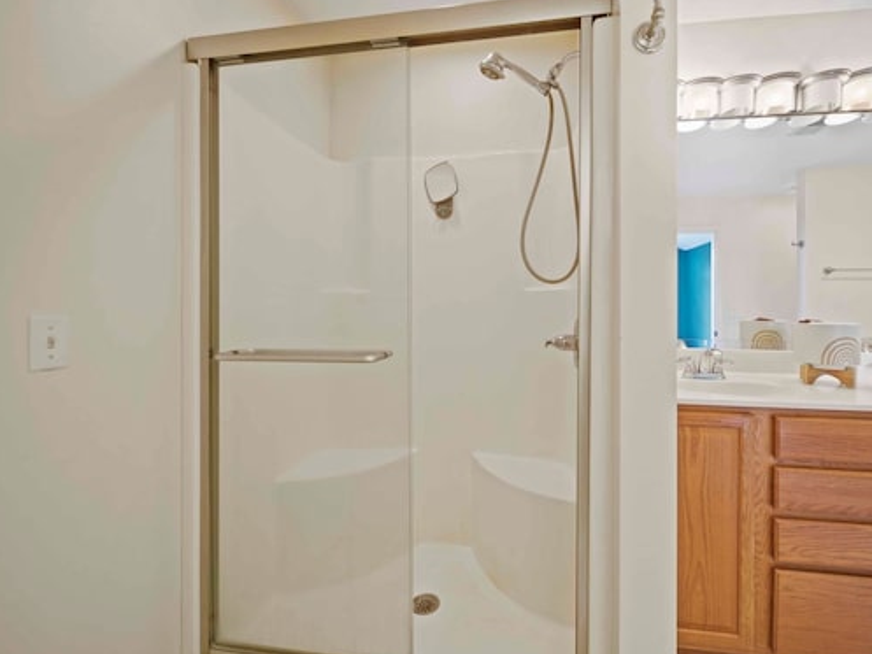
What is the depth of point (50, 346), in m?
0.997
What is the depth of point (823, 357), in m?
1.896
